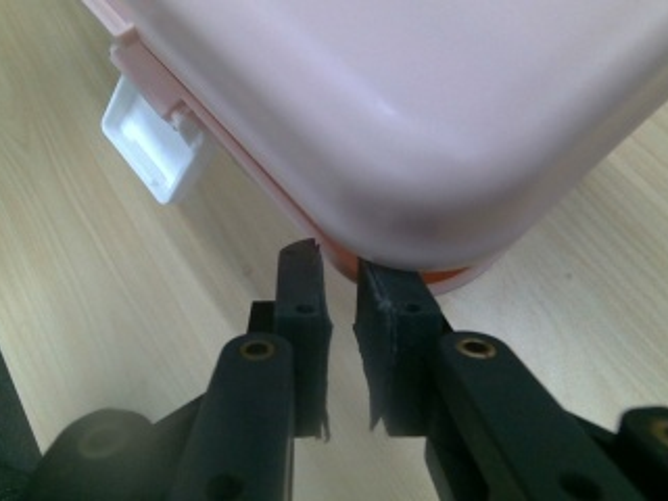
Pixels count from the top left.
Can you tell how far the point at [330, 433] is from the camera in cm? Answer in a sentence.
As far as I can tell, the point at [330, 433] is 22.4 cm from the camera.
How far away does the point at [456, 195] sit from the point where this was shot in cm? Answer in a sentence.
As far as I can tell, the point at [456, 195] is 8.3 cm from the camera.
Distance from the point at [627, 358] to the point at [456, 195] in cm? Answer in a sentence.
The segment joining the point at [456, 195] and the point at [627, 358] has a length of 18.6 cm.
